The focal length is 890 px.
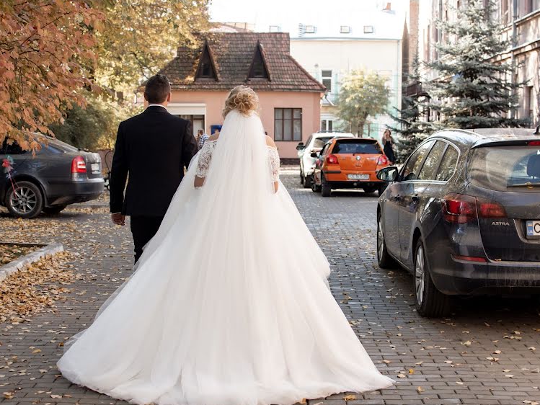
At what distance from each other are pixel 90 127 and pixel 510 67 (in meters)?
15.2

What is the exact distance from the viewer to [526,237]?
7261mm

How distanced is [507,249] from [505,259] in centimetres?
8

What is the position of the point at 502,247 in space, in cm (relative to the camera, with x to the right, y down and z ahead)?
(188, 37, 727)

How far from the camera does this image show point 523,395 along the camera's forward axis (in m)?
5.70

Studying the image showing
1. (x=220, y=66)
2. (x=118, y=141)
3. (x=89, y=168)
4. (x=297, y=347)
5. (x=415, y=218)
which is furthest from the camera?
(x=220, y=66)

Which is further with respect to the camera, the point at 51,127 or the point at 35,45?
the point at 51,127

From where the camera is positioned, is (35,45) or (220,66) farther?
(220,66)

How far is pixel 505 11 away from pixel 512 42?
365 centimetres

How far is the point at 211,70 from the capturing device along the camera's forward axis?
54372 millimetres

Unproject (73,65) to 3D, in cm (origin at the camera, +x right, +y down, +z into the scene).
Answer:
(-220, -153, 995)

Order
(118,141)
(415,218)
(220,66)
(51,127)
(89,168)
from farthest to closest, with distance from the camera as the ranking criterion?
1. (220,66)
2. (51,127)
3. (89,168)
4. (415,218)
5. (118,141)

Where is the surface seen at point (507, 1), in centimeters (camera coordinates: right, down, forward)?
(811, -687, 3051)

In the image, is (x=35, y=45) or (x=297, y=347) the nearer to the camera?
(x=297, y=347)

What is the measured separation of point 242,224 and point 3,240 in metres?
9.11

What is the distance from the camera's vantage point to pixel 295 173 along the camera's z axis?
43.2 metres

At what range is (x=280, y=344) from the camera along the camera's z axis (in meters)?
5.66

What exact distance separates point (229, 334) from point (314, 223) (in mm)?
12002

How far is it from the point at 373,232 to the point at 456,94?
10.6 m

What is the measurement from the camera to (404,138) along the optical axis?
3063cm

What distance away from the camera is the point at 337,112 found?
74.5 metres

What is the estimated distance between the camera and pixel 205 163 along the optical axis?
6.28 m

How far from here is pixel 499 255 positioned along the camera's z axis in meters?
7.27
